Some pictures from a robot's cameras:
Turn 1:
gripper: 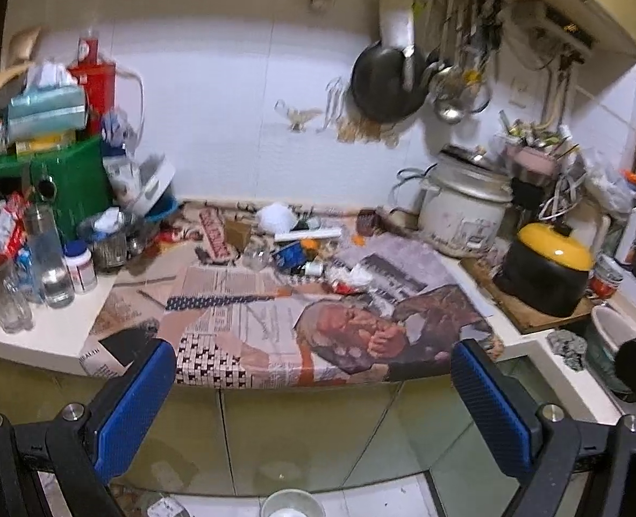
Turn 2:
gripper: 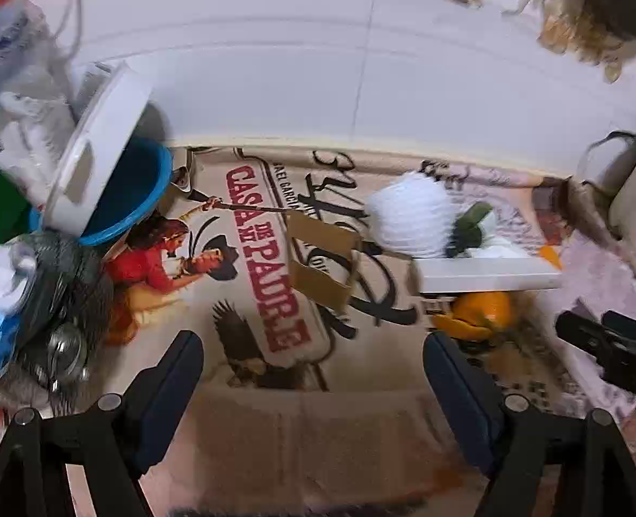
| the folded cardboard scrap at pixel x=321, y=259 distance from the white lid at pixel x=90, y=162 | 236mm. |
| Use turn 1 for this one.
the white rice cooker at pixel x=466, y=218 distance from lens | 794mm. |
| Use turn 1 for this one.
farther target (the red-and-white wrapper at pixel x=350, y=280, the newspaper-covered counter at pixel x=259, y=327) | The red-and-white wrapper. |
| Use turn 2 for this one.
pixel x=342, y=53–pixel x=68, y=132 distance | 287mm. |
